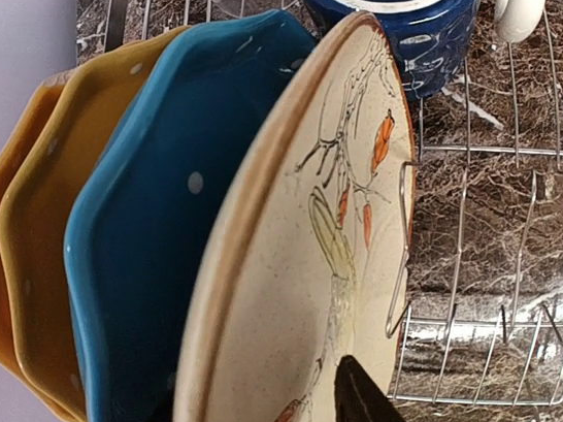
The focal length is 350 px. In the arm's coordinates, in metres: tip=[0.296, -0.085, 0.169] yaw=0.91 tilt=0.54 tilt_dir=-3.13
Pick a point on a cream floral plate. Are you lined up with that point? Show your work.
Cream floral plate: pixel (293, 292)
Spot straight below the gripper: (274, 373)
Gap right in the picture ≈ 0.007 m
Gap up in the picture ≈ 0.026 m
Picture right, in the arm's axes = (cos(yaw), sin(yaw)) = (cos(0.91), sin(0.91)) = (0.614, 0.790)
Picture up, in the arm's axes = (-sin(yaw), cos(yaw)) = (-0.790, 0.614)
Move = gap right × picture right + gap up × picture up = 0.007 × (0.614, 0.790) + 0.026 × (-0.790, 0.614) = (-0.016, 0.021) m
Goal = tip + move = (0.296, -0.085) + (-0.016, 0.021) = (0.280, -0.064) m
Distance to move = √((-0.016)² + 0.021²) = 0.026 m
Lined up (within 0.02 m)? 0.026 ≥ 0.02, so no
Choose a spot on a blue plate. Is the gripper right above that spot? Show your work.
Blue plate: pixel (146, 205)
Spot straight below the gripper: (274, 373)
Gap right in the picture ≈ -0.019 m
Gap up in the picture ≈ 0.050 m
Picture right, in the arm's axes = (cos(yaw), sin(yaw)) = (cos(0.91), sin(0.91)) = (0.614, 0.790)
Picture up, in the arm's axes = (-sin(yaw), cos(yaw)) = (-0.790, 0.614)
Move = gap right × picture right + gap up × picture up = -0.019 × (0.614, 0.790) + 0.050 × (-0.790, 0.614) = (-0.051, 0.016) m
Goal = tip + move = (0.296, -0.085) + (-0.051, 0.016) = (0.245, -0.069) m
Distance to move = √((-0.051)² + 0.016²) = 0.053 m
Lined up (within 0.02 m)? 0.053 ≥ 0.02, so no
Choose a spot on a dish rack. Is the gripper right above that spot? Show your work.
Dish rack: pixel (504, 355)
Spot straight below the gripper: (274, 373)
Gap right in the picture ≈ 0.120 m
Gap up in the picture ≈ -0.073 m (measured parallel to the ground, though from here the point appears above the landing spot)
Picture right, in the arm's axes = (cos(yaw), sin(yaw)) = (cos(0.91), sin(0.91)) = (0.614, 0.790)
Picture up, in the arm's axes = (-sin(yaw), cos(yaw)) = (-0.790, 0.614)
Move = gap right × picture right + gap up × picture up = 0.120 × (0.614, 0.790) + (-0.073) × (-0.790, 0.614) = (0.131, 0.050) m
Goal = tip + move = (0.296, -0.085) + (0.131, 0.050) = (0.427, -0.035) m
Distance to move = √(0.131² + 0.050²) = 0.140 m
Lined up (within 0.02 m)? 0.140 ≥ 0.02, so no
